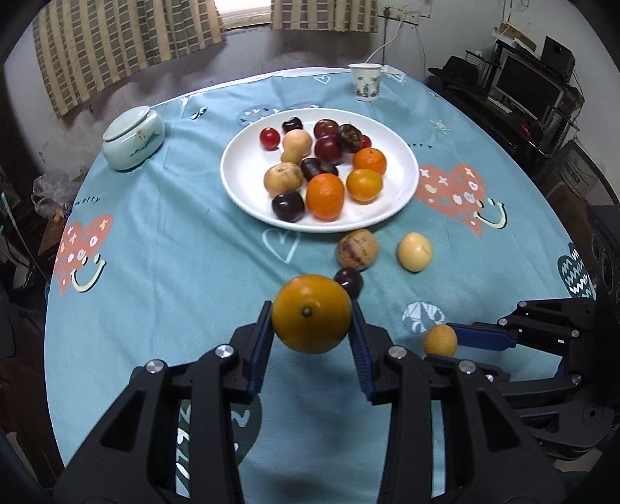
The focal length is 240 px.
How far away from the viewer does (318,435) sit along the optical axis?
0.492 feet

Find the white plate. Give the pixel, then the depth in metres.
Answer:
(403, 155), 0.298 metres

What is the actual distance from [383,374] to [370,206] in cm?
22.2

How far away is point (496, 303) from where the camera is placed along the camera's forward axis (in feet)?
0.683

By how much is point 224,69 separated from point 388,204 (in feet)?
3.358

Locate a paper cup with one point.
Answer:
(365, 81)

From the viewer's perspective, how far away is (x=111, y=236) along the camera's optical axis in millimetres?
249

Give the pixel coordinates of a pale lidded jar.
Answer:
(133, 140)

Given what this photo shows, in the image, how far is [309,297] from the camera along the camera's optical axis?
9.3 centimetres

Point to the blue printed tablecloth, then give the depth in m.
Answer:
(174, 240), 0.249 m

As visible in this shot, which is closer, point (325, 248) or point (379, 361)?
point (379, 361)

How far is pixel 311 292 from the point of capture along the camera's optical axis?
0.313ft

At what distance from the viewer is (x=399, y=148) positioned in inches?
12.02

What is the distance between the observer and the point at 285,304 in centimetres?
9.6

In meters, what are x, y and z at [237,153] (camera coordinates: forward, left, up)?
(0.301, 0.100, 0.128)

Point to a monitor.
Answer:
(527, 85)

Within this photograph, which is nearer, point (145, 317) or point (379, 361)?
point (379, 361)

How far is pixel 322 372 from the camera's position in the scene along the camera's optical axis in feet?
0.596

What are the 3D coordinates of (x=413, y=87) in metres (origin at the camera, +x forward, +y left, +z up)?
(0.488, -0.275, 0.423)

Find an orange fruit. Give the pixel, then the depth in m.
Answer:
[311,313], 0.091 m

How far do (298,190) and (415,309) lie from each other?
17.6cm

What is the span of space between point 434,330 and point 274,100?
49.6cm

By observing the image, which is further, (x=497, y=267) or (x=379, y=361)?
(x=497, y=267)
